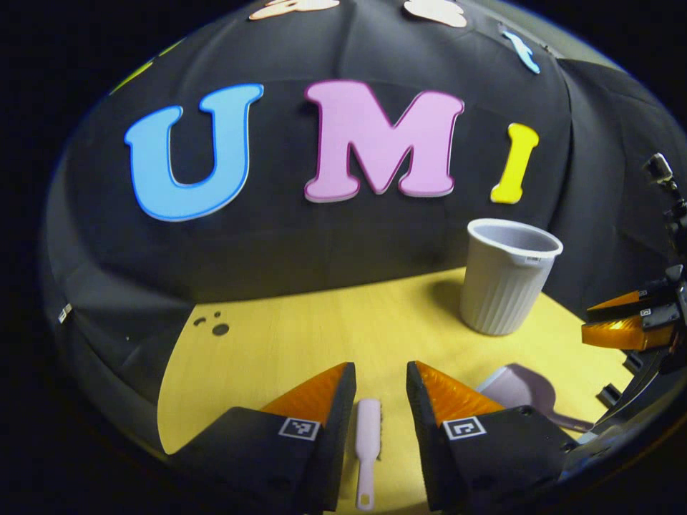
how far the spot at <503, 133> from the spot at <549, 153>
[a] 5.3 cm [b] 2.5 cm [c] 11.4 cm [d] 24.1 cm
Answer:
d
how far the spot at <220, 403> from the spot at <527, 178>
[a] 100.6 cm [b] 219.2 cm
Answer:
a
how far the spot at <189, 305> from the spot at <409, 325>
[a] 65.2 cm [b] 292.7 cm [c] 620.2 cm [d] 138.1 cm
Answer:
a
Give the depth of the spot at <443, 109> relative to the camera.
[a] 63.7 cm [b] 35.4 cm
Answer:
b
When you look at this photo, can you tell me which of the two, the spot at <189, 305> or the spot at <220, 403>, is positioned farther away from the camera that took it?
[a] the spot at <220, 403> [b] the spot at <189, 305>
Answer:
b
From the camera, how far is the spot at <409, 325>?
[a] 52.4 cm [b] 21.8 cm [c] 33.8 cm
Answer:
a
How far is the spot at <503, 133> from me, looking through this camera?
[a] 38.6 cm [b] 66.6 cm
Answer:
a
Where along the depth axis is the spot at <549, 153>, counting from the camera?
[a] 41.9 cm [b] 20.8 cm
Answer:
a
